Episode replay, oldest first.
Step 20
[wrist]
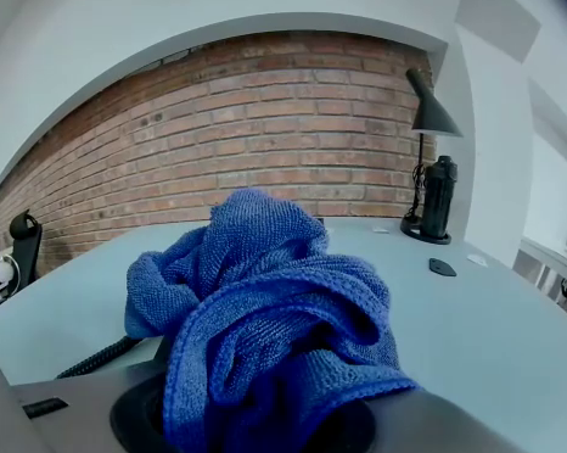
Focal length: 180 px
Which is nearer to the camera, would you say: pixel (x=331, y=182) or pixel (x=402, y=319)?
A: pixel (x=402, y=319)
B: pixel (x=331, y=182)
A

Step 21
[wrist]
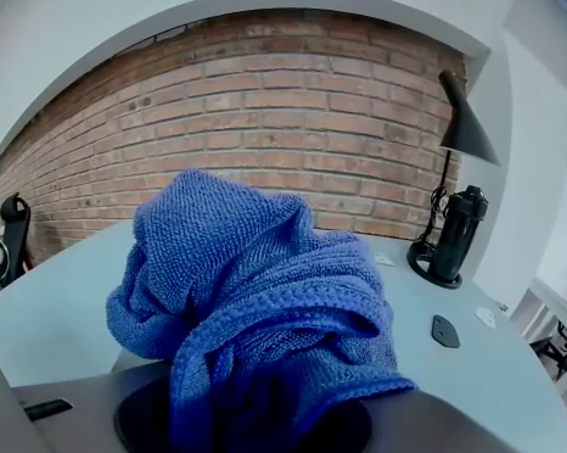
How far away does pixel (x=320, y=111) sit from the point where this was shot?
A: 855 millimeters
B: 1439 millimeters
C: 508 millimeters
C

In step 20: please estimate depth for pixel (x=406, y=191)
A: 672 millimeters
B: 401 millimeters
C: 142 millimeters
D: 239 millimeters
A

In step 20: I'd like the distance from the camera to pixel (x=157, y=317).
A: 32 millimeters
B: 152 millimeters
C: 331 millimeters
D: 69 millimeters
D

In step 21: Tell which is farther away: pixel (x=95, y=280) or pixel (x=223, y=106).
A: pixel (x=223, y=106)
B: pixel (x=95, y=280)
A

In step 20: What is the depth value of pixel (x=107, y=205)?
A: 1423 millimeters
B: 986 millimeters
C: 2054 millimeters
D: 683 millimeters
D

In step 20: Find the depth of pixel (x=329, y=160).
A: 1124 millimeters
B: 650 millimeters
B

